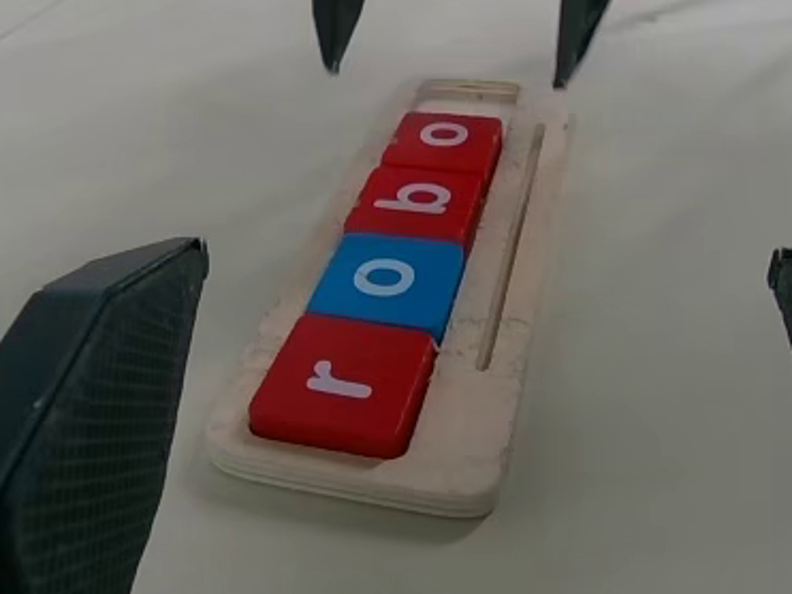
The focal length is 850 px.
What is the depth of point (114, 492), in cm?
7.2
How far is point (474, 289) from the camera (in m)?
0.19
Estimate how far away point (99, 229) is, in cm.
23.0
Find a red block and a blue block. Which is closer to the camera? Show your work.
Red block: at (342, 387), depth ≈ 16.1 cm
Blue block: at (396, 280), depth ≈ 18.7 cm
Comparison: 16.1 < 18.7
Answer: red block
